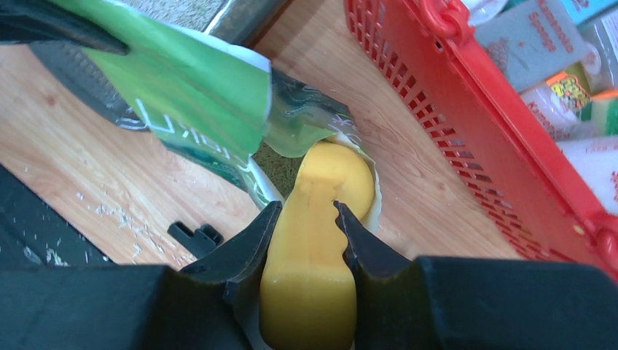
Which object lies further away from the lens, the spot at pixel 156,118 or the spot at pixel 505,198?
the spot at pixel 505,198
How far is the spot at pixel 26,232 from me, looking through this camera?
17.3 in
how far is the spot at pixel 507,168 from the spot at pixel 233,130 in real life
8.3 in
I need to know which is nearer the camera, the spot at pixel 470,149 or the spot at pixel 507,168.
the spot at pixel 507,168
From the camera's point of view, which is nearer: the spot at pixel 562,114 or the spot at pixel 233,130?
the spot at pixel 233,130
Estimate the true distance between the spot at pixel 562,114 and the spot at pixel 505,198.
3.8 in
